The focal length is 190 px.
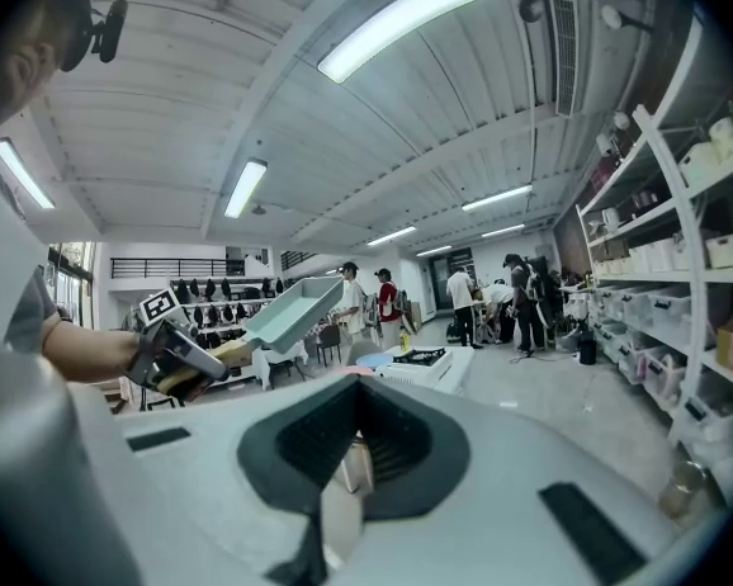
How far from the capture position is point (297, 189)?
2.515 m

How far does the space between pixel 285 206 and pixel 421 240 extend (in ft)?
12.761

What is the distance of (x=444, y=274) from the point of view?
5.534m

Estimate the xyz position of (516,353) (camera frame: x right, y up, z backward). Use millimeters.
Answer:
(2349, -969, -2511)

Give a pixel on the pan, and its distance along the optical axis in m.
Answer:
(282,312), 0.468 m

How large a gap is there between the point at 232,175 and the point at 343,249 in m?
3.442

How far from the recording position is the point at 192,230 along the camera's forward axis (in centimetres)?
272.3

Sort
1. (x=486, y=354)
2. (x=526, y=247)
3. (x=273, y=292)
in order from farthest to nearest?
(x=526, y=247) > (x=273, y=292) > (x=486, y=354)

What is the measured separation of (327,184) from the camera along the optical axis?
251.6cm

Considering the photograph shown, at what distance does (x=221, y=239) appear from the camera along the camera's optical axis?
3216mm

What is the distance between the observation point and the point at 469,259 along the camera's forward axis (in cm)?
522.7

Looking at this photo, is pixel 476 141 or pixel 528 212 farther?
pixel 528 212

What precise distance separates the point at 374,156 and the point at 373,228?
2.438m

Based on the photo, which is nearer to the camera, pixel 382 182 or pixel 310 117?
pixel 310 117

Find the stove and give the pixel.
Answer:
(422, 355)

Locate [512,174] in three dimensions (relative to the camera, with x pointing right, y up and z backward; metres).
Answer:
(2.475, 1.976, -2.438)

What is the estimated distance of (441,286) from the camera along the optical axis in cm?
559.3

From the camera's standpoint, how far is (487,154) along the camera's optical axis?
2009mm

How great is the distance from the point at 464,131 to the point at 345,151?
4.620ft
